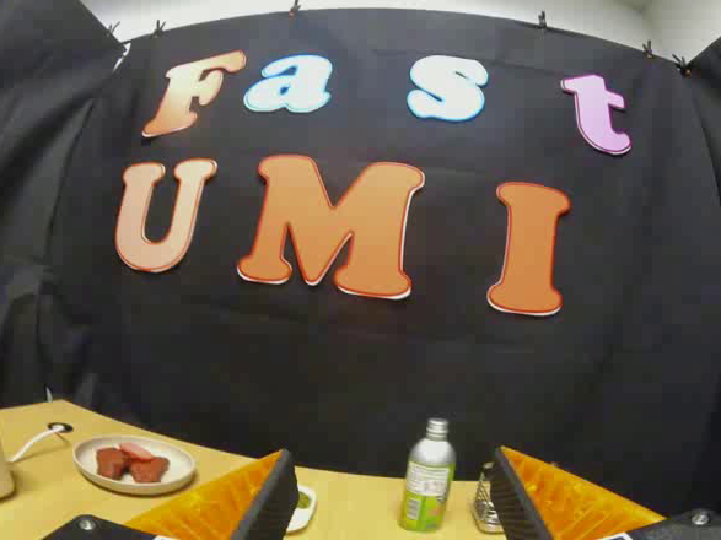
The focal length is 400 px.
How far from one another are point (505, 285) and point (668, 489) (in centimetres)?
71.2

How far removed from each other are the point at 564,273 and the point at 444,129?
1.489 ft

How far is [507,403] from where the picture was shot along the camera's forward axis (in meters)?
0.733

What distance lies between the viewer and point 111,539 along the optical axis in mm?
58

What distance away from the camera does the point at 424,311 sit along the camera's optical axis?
0.791 m

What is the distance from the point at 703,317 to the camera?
0.652 metres

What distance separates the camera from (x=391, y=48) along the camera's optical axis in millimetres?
938

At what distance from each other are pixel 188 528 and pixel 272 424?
0.795 metres

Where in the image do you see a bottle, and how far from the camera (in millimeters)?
(429,475), 426 millimeters

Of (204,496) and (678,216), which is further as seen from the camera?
(678,216)

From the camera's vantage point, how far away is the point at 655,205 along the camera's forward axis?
742mm

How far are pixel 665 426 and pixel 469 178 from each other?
77.8 centimetres

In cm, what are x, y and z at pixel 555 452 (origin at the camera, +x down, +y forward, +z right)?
(44.1, 69.8, 40.6)

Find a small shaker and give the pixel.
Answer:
(484,505)

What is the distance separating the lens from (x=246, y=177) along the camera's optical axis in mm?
913

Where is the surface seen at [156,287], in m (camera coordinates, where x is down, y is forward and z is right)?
(0.044, 0.908, -0.505)

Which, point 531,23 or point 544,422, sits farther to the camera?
point 531,23

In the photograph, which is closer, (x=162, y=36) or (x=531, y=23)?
(x=531, y=23)

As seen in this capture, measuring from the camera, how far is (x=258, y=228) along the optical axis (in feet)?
2.875
